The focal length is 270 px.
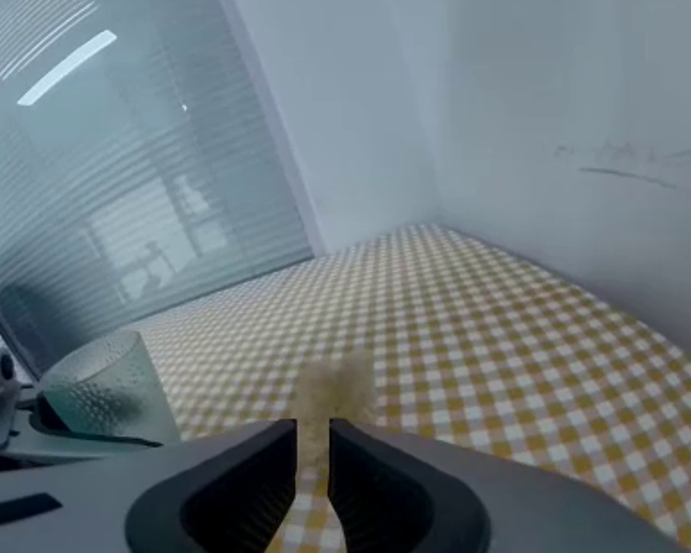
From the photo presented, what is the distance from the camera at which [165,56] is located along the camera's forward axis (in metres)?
0.396

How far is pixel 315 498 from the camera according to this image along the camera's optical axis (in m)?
0.132

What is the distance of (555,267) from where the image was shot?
0.318 meters

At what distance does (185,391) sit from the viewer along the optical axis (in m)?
0.254

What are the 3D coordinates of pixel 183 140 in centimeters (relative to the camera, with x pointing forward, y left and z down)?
(47.0, 32.8, -29.0)

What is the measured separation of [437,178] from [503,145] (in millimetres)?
213

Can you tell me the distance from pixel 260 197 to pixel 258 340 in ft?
1.114

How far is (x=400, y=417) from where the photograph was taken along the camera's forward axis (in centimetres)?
17.4

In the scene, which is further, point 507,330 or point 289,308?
point 289,308

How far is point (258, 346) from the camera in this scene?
0.307 meters

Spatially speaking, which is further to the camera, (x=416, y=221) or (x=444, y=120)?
(x=416, y=221)

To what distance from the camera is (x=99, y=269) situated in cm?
51.6

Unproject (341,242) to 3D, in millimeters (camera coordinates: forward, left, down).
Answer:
(575, 9, -73)

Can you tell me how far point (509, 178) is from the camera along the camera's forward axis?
0.357 meters

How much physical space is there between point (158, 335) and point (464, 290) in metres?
0.507

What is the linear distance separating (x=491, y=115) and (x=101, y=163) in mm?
755

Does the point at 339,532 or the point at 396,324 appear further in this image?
the point at 396,324

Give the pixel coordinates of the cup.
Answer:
[102,383]
